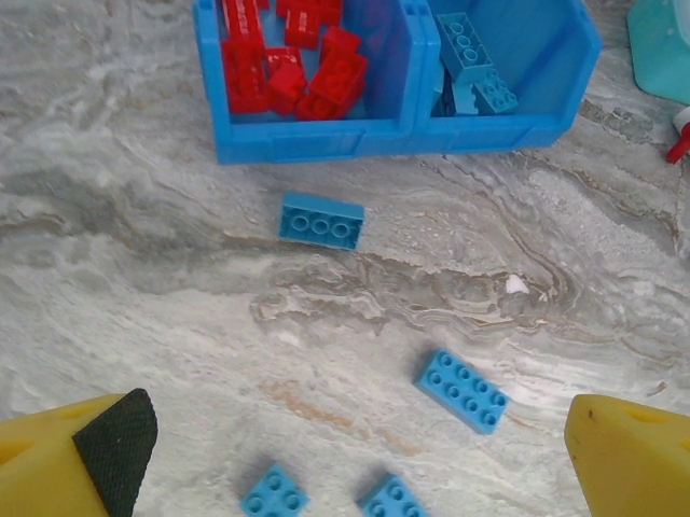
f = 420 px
The blue brick at (446,379) doesn't move. Which way, right or left, does the light blue lego at (329,223) need to travel in the image to reach it? right
On screen, must the light blue lego at (329,223) move down or up to reach the blue brick at (446,379)? down
